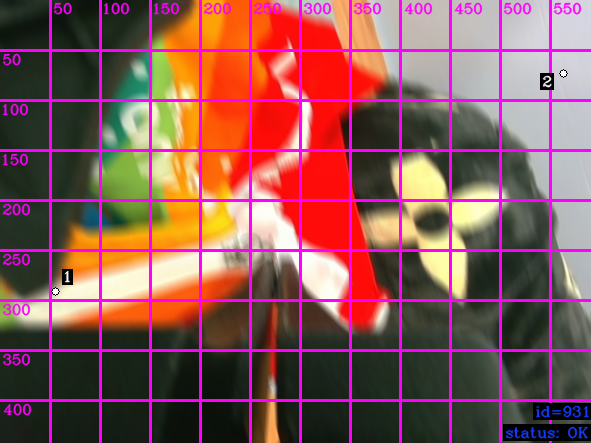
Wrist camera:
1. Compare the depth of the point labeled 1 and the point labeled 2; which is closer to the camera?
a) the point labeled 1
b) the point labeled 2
a)
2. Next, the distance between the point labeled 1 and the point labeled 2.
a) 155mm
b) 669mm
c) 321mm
b)
